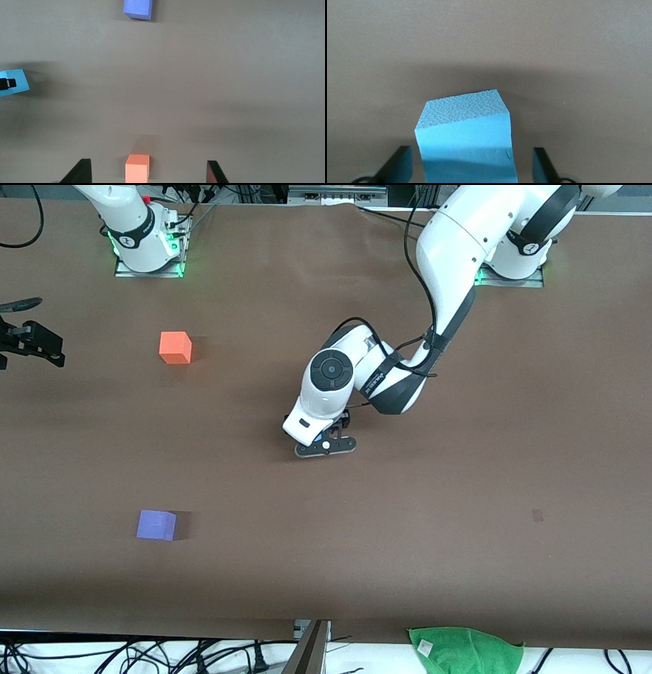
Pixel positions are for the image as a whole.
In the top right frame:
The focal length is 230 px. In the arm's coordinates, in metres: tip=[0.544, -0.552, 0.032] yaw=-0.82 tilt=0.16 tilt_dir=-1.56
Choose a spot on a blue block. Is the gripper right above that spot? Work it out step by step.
Blue block: at (467, 153)
Spot straight below the gripper: (472, 153)
Offset right in the picture ~ -0.004 m
Offset up in the picture ~ 0.013 m
Picture right, in the arm's axes = (cos(yaw), sin(yaw)) = (cos(-0.82), sin(-0.82)) = (0.682, -0.731)
Picture up, in the arm's axes = (-sin(yaw), cos(yaw)) = (0.731, 0.682)
Move = offset right * picture right + offset up * picture up = -0.004 * (0.682, -0.731) + 0.013 * (0.731, 0.682) = (0.007, 0.012) m
Target = tip + move = (0.544, -0.552) + (0.007, 0.012) = (0.551, -0.540) m
Distance to move = sqrt(0.007**2 + 0.012**2) = 0.014 m
Lined up (within 0.02 m)? 0.014 < 0.02, so yes
